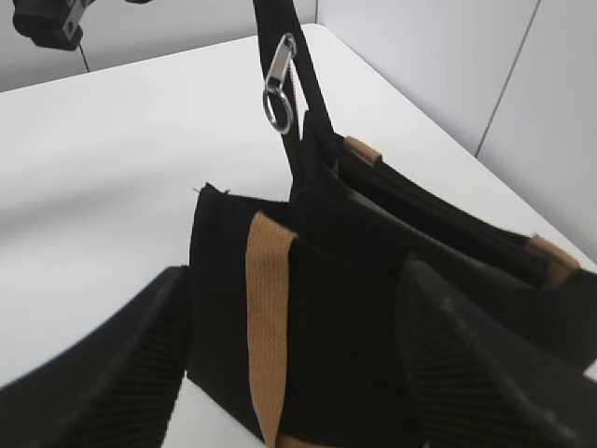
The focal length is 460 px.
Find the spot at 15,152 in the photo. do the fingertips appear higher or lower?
The fingertips are lower in the photo.

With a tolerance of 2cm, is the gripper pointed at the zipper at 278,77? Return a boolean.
False

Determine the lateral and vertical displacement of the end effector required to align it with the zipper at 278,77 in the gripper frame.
Move 6mm left and 37mm up.

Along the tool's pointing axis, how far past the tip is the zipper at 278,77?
That'd be 141mm.

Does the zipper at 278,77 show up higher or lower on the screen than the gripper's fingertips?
The zipper at 278,77 is higher in the shot.

